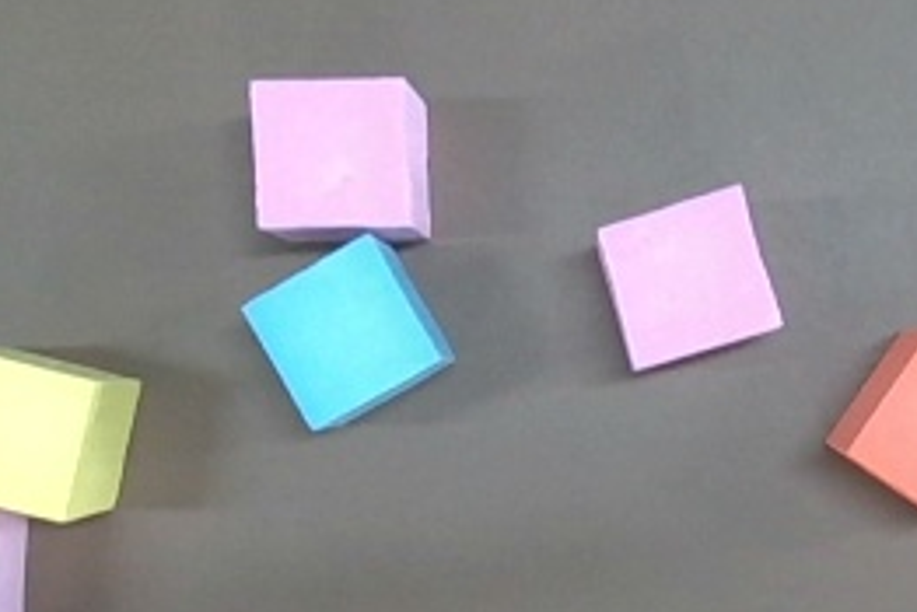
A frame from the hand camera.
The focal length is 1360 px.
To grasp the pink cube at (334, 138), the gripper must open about 6.9 centimeters.
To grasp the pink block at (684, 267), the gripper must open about 6.1 centimeters.
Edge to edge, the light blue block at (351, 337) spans 6.6 centimeters.
